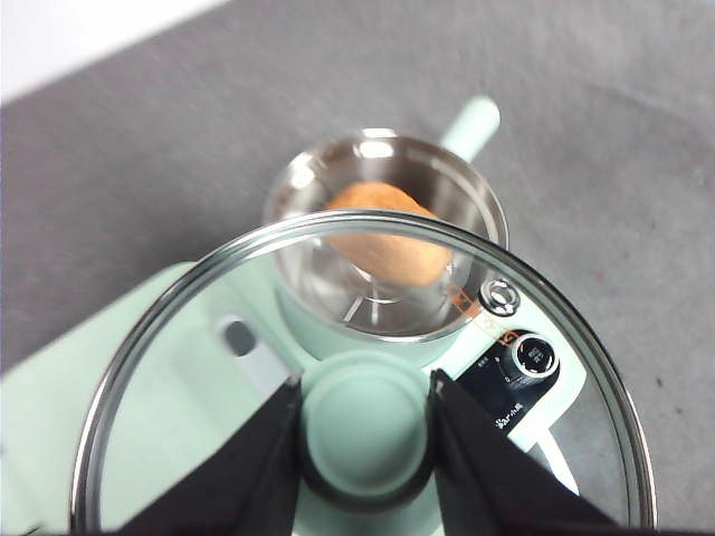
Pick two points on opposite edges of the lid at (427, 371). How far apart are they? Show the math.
Real size ≈ 15.1 cm
Edges: (105, 375), (613, 370)
Size in pixels = sqrt((613 - 105)^2 + (375 - 370)^2) = 508 px
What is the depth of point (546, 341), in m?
0.371
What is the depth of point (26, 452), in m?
0.299
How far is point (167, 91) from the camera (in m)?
0.542
